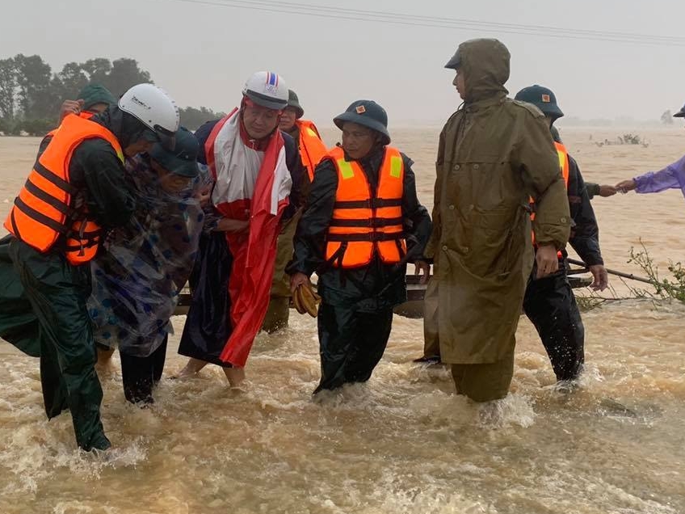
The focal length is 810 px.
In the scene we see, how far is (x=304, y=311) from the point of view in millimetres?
4777

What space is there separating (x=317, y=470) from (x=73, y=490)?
3.80ft

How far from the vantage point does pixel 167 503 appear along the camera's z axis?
137 inches

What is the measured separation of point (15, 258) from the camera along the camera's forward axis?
150 inches

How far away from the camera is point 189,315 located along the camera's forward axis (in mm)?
4898

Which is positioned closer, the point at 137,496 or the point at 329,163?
the point at 137,496

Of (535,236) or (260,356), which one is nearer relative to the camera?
(535,236)

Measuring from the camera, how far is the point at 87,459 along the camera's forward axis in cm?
387

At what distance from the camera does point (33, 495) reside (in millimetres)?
3515

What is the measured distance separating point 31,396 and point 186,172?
73.1 inches

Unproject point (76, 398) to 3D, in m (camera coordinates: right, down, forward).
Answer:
(-1.29, 0.68, 3.83)

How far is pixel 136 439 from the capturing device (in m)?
4.24

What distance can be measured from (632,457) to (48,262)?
306cm

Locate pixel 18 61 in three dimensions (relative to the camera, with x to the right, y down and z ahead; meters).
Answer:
(-23.46, -14.21, 57.26)

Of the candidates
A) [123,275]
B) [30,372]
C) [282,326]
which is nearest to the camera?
[123,275]

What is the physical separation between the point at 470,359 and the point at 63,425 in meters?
2.21

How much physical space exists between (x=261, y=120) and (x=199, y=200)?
1.87 ft

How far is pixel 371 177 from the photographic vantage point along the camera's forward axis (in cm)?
454

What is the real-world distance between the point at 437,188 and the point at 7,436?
2.66 metres

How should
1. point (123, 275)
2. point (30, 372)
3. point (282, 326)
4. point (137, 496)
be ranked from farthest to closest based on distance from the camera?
point (282, 326)
point (30, 372)
point (123, 275)
point (137, 496)

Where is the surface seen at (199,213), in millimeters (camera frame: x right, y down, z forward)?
(-795, -240, 4460)

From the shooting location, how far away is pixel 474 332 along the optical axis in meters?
4.32
